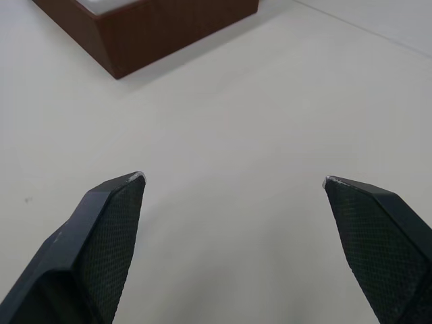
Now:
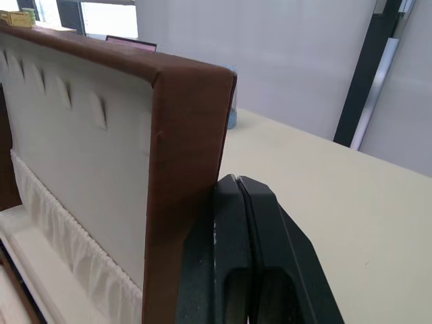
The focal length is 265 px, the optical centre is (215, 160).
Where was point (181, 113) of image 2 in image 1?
moved
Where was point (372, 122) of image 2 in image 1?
out of view
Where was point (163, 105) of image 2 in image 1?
moved
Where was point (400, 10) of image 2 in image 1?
out of view
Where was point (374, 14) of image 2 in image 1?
out of view
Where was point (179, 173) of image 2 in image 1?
moved
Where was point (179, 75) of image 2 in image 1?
moved
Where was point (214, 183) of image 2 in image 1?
on the gripper
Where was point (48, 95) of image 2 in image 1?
out of view
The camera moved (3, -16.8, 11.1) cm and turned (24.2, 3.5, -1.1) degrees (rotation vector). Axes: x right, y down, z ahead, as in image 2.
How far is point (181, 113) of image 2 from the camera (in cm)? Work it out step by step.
Match in image 1: it moved, so can't triangulate
Depth ≈ 7.1 cm
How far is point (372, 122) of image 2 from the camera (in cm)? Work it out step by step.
Match in image 1: out of view, so can't triangulate
Depth ≈ 94.0 cm
